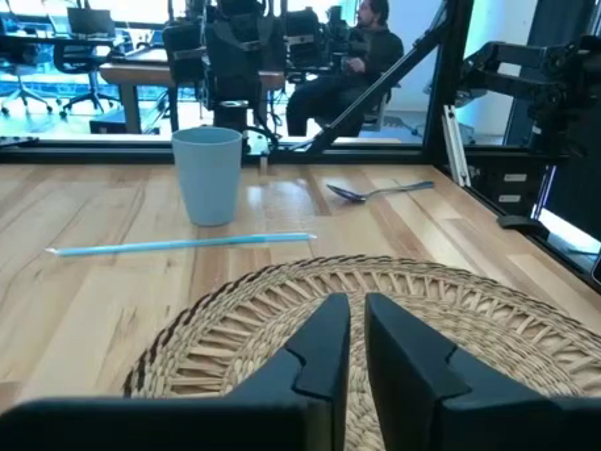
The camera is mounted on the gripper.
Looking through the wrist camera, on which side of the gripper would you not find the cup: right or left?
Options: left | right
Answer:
right
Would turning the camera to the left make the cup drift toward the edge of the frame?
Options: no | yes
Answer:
no
